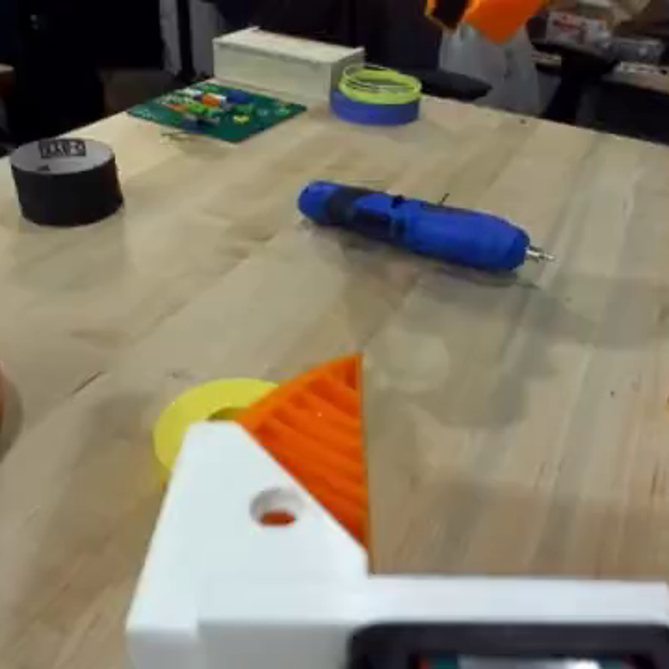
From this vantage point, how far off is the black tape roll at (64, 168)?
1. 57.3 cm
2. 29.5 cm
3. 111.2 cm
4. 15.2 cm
1
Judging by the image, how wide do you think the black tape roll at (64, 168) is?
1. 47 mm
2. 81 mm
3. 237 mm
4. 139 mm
2
